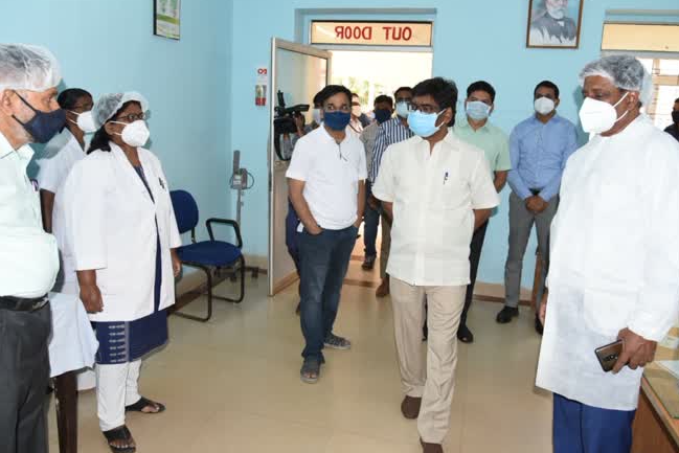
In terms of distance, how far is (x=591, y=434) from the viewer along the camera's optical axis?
76.9 inches

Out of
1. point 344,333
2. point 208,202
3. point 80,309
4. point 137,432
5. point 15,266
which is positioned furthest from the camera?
point 208,202

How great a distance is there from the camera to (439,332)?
8.42 feet

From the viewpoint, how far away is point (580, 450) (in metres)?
2.10

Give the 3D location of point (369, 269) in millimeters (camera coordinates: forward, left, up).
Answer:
(5705, -303, -424)

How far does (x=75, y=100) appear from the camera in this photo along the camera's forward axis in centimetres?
306

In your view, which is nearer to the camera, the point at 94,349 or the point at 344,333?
the point at 94,349

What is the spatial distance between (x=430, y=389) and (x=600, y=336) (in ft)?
3.05

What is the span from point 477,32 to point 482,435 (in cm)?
332

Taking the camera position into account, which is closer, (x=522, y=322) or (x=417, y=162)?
(x=417, y=162)

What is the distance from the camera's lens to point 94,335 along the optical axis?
95.0 inches

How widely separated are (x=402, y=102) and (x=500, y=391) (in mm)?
2494

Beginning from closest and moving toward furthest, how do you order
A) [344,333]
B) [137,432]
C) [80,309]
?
[80,309]
[137,432]
[344,333]

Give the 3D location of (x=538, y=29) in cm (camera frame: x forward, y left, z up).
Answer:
(463, -163, 161)

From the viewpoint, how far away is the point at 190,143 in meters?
4.84

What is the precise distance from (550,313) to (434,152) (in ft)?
2.90

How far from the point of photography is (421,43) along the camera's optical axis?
5.25 m

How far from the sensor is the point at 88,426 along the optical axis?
2872mm

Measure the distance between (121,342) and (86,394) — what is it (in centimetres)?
84

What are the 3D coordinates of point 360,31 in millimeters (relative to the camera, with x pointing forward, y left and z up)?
(5361, -198, 1838)

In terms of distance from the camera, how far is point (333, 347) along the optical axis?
12.7ft

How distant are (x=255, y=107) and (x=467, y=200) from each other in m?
3.30

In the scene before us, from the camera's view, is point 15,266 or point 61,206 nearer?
point 15,266
